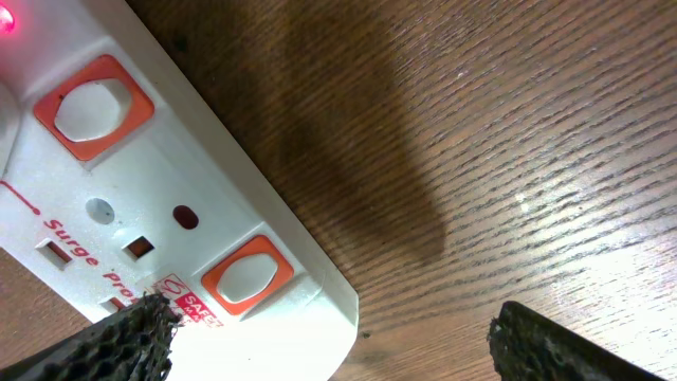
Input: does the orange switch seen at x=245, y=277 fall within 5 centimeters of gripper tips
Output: yes
